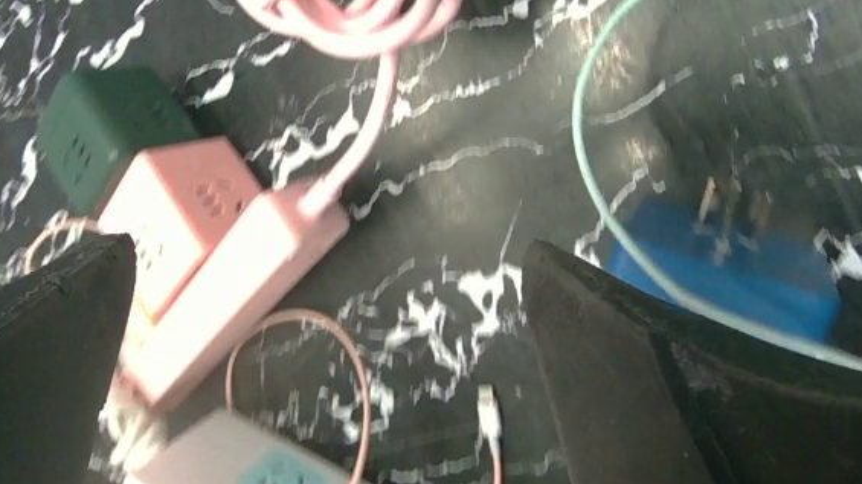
[request] If the robot grabbed at the view's centre and missed the power strip at pixel (x=232, y=481), which way should the next attempt move, right or left?
(A) right
(B) left
[reply] B
[request] Which way should the dark green cube at pixel (x=116, y=115) slide to reach the nearer side edge of the photo, left or right?
(A) right
(B) left
[reply] B
[request] Reading the camera's view from left to right, is the gripper reached after the power strip at pixel (x=232, y=481)?
(A) no
(B) yes
[reply] B
